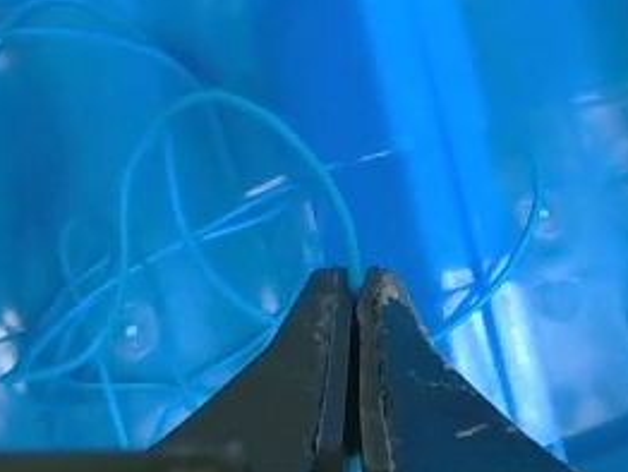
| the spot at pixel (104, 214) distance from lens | 12.1 inches |
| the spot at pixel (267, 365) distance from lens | 4.1 inches |
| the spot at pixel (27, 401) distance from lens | 11.8 inches |
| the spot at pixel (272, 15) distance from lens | 11.5 inches |
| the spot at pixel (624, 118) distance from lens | 13.9 inches |
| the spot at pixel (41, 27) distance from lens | 11.8 inches |
